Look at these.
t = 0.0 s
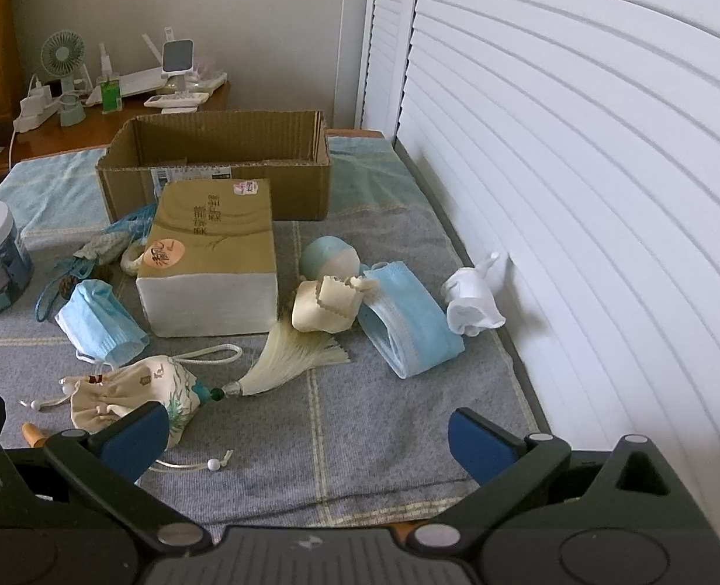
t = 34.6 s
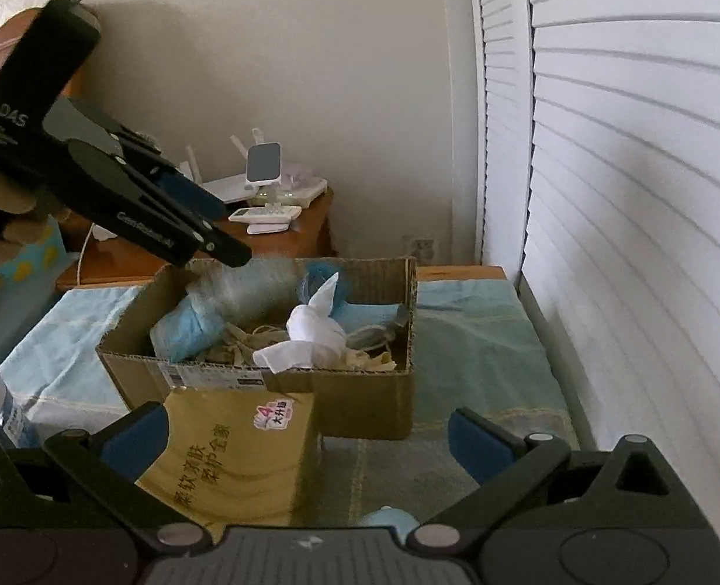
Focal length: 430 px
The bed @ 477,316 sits 392 mm from the camera.
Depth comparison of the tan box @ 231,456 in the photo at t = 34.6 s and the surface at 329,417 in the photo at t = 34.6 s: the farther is the surface at 329,417 in the photo at t = 34.6 s.
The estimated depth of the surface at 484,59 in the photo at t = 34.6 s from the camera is 740 mm.
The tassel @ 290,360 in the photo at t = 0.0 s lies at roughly 287 mm from the camera.
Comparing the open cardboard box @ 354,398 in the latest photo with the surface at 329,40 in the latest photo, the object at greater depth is the surface at 329,40 in the latest photo.
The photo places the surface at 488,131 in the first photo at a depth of 367 mm.
